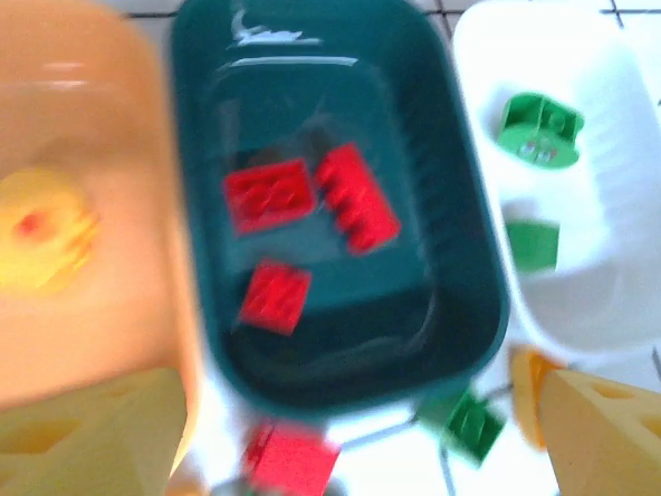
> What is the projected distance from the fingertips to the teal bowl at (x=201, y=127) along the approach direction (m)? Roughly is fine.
It's 0.20 metres.
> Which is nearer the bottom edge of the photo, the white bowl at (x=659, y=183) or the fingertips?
The fingertips are nearer the bottom of the photo than the white bowl at (x=659, y=183).
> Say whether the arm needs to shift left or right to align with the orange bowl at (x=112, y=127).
left
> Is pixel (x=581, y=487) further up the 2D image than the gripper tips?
No.
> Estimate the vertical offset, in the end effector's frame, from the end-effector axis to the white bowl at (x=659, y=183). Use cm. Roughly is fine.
The TCP, moving up or down in the end effector's frame to center on the white bowl at (x=659, y=183), needs to go 4 centimetres down.
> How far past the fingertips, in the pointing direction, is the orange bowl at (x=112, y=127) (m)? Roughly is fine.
0.20 metres along the approach axis.
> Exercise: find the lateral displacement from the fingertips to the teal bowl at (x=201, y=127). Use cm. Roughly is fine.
For the teal bowl at (x=201, y=127): 10 centimetres to the left.
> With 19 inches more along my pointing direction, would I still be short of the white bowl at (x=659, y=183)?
no
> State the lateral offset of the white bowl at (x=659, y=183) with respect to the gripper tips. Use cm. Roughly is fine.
Close to 22 centimetres to the right.
